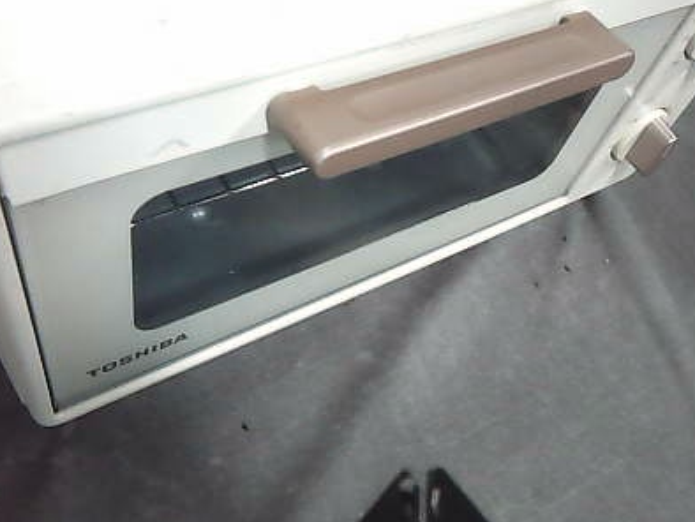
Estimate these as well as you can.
Could you tell me how far apart point <646, 466> and the grey table seen at <694, 406> really are? ~0.055m
How far does point <570, 445> sit from point <235, 94>? ~0.273m
How much distance separates the camera from point <672, 498>? ~0.403m
What's the 3D distance point <450, 238> to point <521, 104>? ~0.158m
dist point <672, 498> to point <683, 233>? ~0.189m
Tell me how far into the scene the grey table seen at <694, 406> sits, measured from the camera. ~0.439m
Point <646, 466> closer than point <683, 233>? (yes/no) Yes
